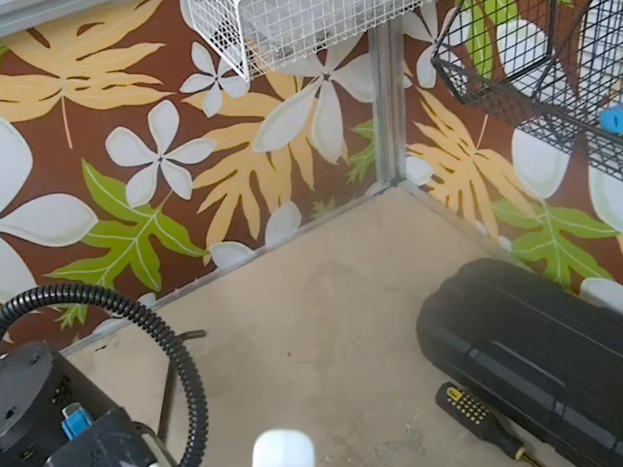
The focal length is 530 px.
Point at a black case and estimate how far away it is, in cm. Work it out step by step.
Pixel: (561, 364)
Edge pixels: (520, 425), (593, 304)
Size in the image = √((593 - 520)² + (425 - 304)²) = 141 px
Actual size ≈ 14.4 cm
Distance = focal length · actual size / size in the image = 530 · 14.4 / 141 = 54.1 cm
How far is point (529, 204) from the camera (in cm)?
68.7
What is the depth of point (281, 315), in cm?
71.7
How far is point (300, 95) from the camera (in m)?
0.787
